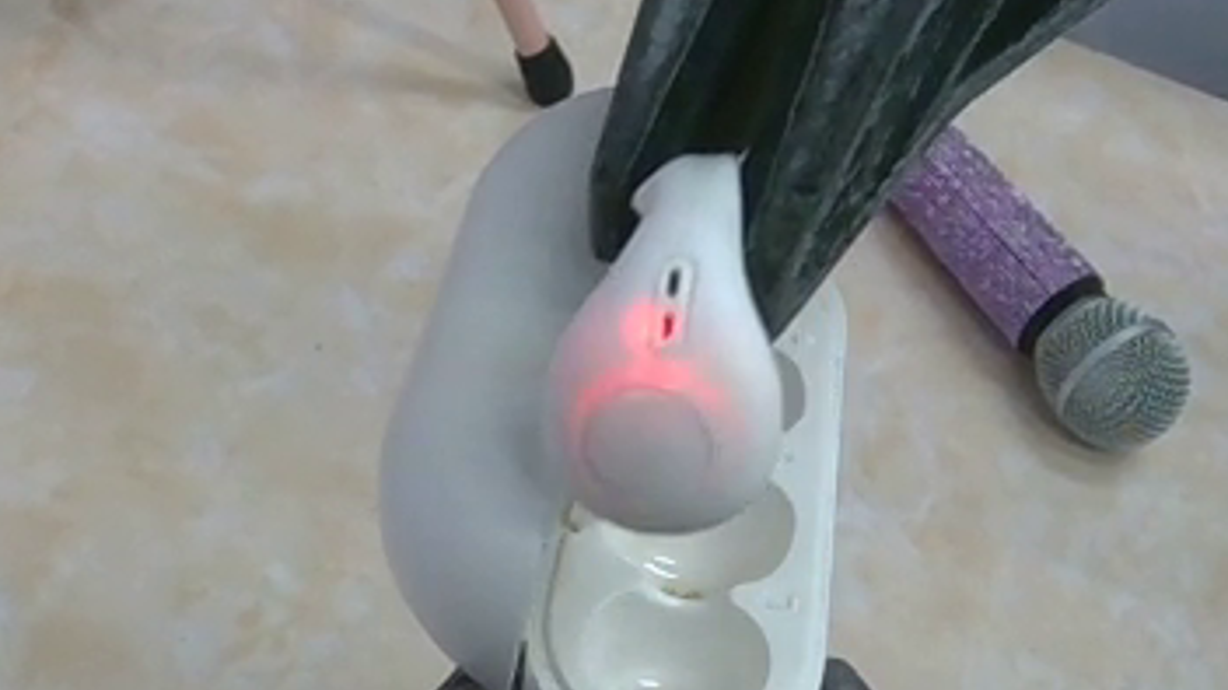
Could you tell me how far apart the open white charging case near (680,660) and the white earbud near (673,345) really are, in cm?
Roughly 3 centimetres in a straight line.

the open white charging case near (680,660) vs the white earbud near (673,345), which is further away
The open white charging case.

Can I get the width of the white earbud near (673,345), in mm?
14 millimetres wide.

